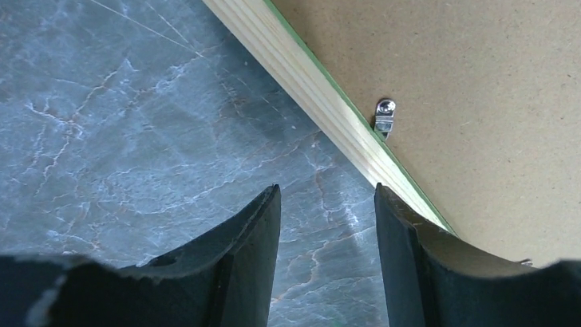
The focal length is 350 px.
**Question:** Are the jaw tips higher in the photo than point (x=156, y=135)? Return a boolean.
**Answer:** False.

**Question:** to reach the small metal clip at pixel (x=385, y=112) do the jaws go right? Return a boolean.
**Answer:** True

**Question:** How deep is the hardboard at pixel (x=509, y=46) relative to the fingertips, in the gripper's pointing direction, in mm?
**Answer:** Approx. 36 mm.

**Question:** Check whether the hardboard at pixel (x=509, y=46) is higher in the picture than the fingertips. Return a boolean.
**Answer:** True.

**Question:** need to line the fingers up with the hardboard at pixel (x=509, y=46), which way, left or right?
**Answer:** Right.

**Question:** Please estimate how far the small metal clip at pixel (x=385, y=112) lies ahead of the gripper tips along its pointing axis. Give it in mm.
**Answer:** Approx. 27 mm.

